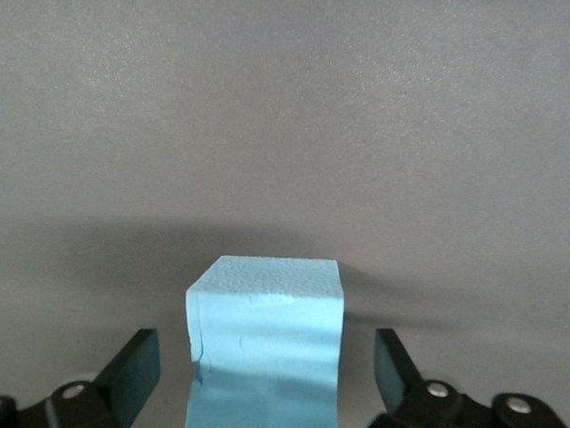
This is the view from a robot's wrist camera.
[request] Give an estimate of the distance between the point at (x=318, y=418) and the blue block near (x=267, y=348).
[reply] Roughly 3.1 cm.
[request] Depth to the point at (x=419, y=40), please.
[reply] Roughly 17.6 cm.
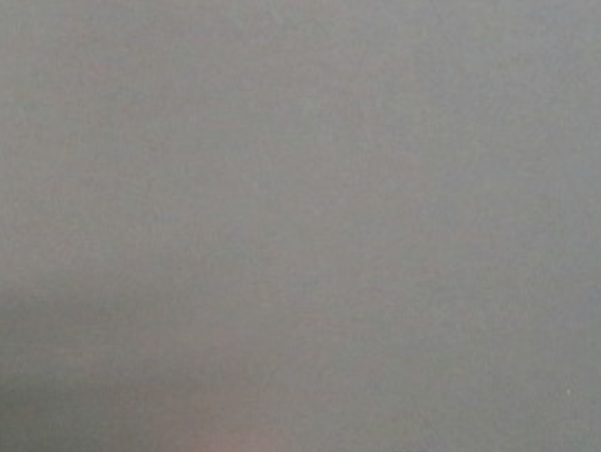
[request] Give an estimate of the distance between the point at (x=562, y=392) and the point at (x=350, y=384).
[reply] Roughly 13.9 cm.
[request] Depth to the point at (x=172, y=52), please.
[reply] Roughly 51.5 cm.
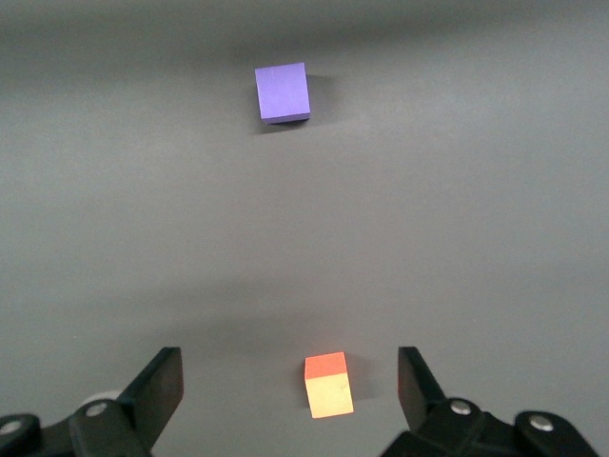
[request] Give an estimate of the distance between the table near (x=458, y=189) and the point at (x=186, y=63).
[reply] Roughly 42.2 cm.
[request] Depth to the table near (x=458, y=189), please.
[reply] Roughly 52.9 cm.
